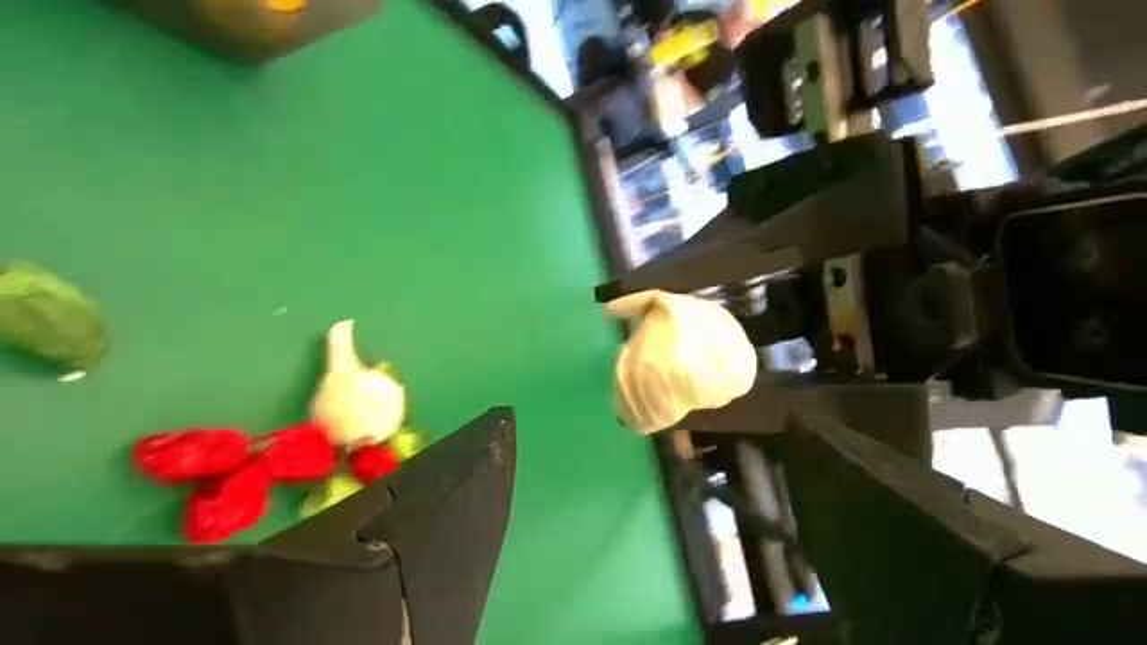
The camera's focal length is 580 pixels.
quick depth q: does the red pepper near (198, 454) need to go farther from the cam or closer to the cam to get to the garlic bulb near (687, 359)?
closer
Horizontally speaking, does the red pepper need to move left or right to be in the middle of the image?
right
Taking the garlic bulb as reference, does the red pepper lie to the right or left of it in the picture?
left
